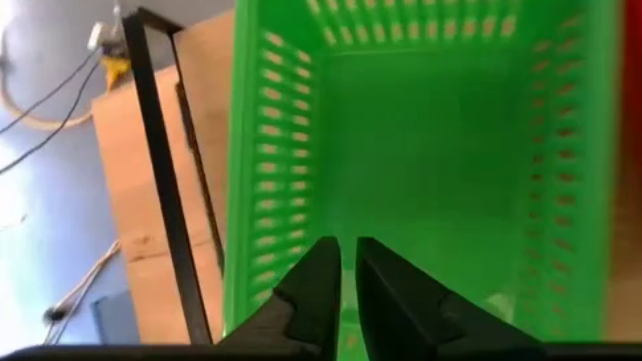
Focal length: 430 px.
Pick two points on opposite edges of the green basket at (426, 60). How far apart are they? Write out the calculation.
Physical span ~ 12.6 cm
Edges: (230, 169), (610, 184)
Span in the image = sqrt((610 - 230)**2 + (184 - 169)**2) = 380 px
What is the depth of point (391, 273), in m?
0.08
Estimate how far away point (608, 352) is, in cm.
3.5
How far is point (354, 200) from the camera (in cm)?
20.7
